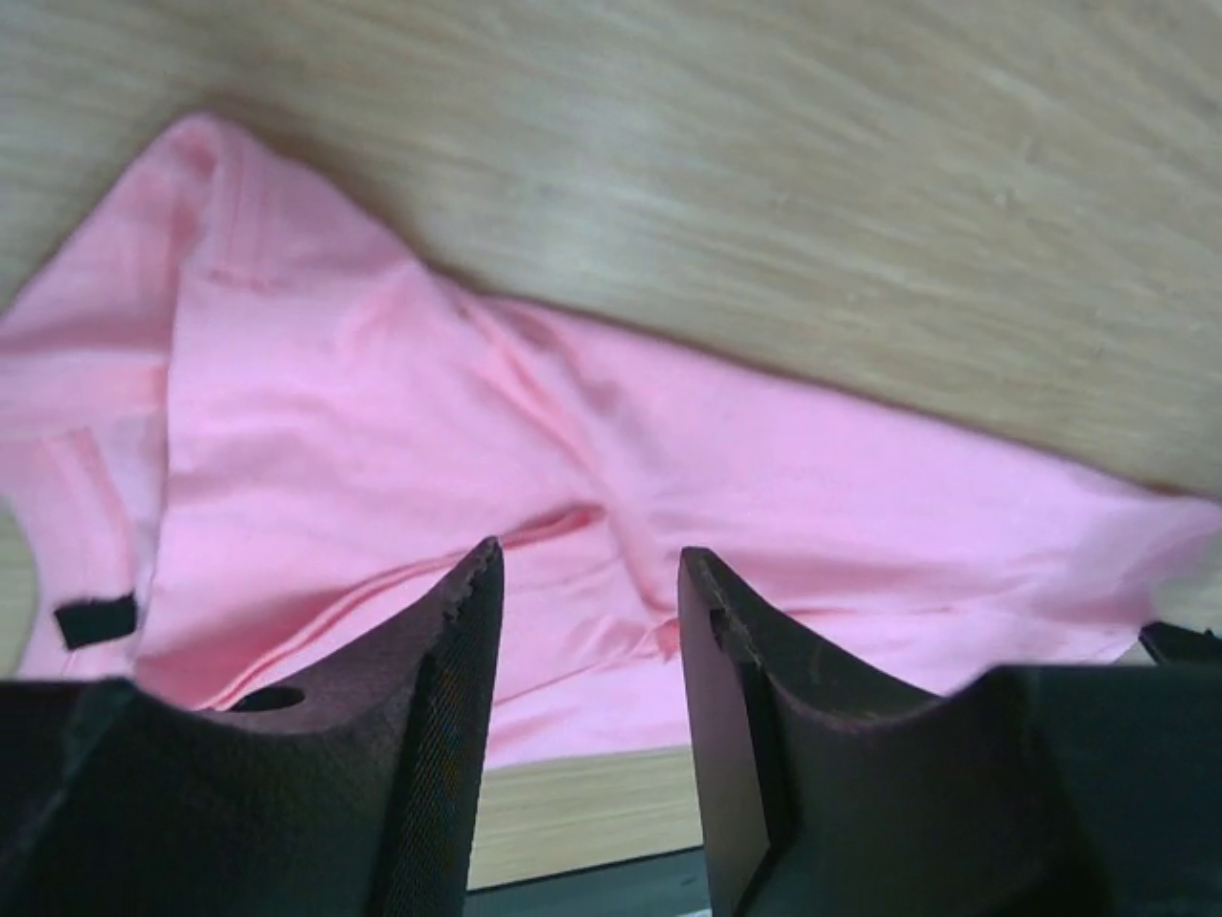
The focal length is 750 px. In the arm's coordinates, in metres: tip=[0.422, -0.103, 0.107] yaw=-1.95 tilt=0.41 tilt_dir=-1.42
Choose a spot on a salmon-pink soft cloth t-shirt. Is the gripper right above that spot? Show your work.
Salmon-pink soft cloth t-shirt: at (270, 421)
Where the gripper would land: (487, 340)
Error right in the image ≈ -0.063 m
Error up in the image ≈ -0.013 m
Image right, in the arm's axes = (cos(yaw), sin(yaw)) = (cos(-1.95), sin(-1.95)) = (-0.370, -0.929)
Image up, in the arm's axes = (-sin(yaw), cos(yaw)) = (0.929, -0.370)
Move = error right × image right + error up × image up = -0.063 × (-0.370, -0.929) + (-0.013) × (0.929, -0.370) = (0.011, 0.063) m
Goal = tip + move = (0.422, -0.103) + (0.011, 0.063) = (0.433, -0.040) m
Length of the move = √(0.011² + 0.063²) = 0.064 m
Lined up (within 0.02 m)? 0.064 ≥ 0.02, so no
